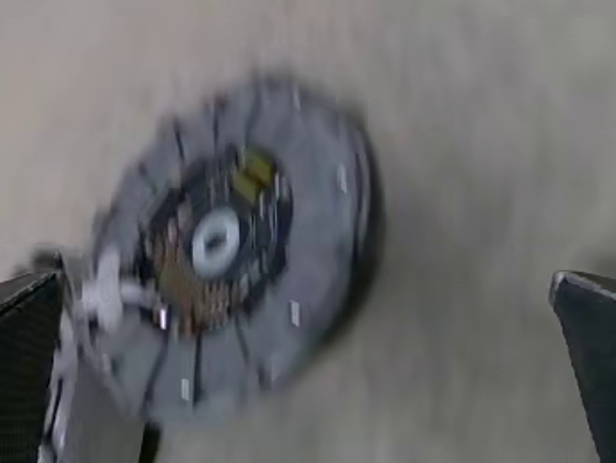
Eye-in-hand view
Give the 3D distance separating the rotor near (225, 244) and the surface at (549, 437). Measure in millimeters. 73 mm
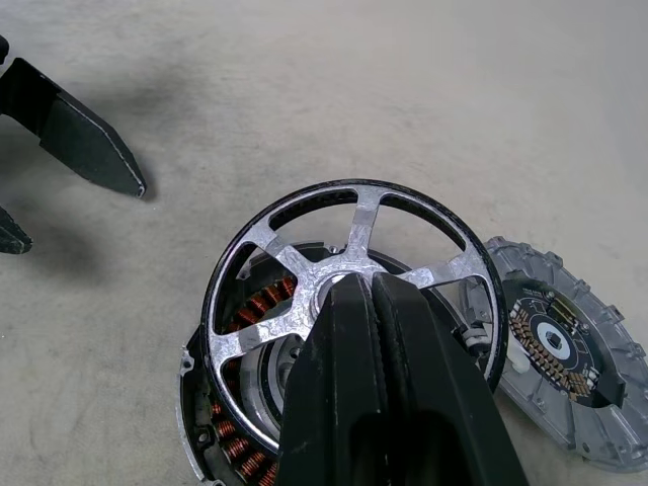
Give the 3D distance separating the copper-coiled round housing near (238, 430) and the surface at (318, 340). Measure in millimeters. 43 mm
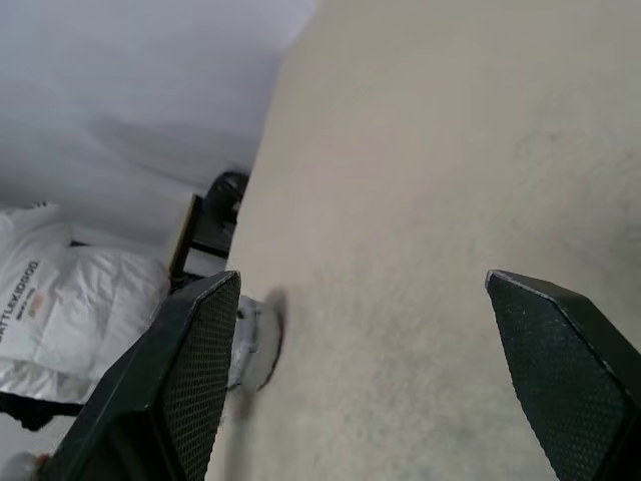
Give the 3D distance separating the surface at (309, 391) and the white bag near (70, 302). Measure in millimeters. 851 mm
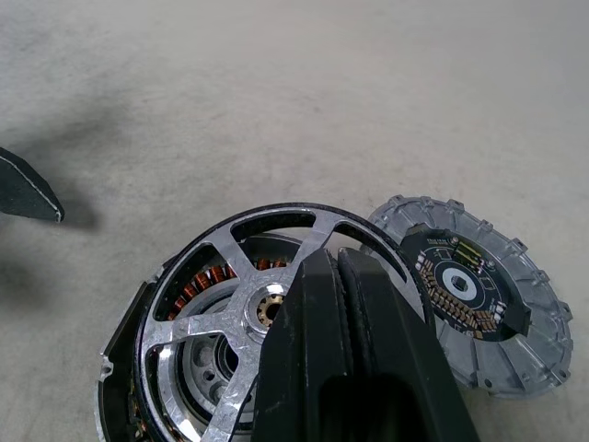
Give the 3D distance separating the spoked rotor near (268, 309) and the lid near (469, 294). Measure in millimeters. 80 mm
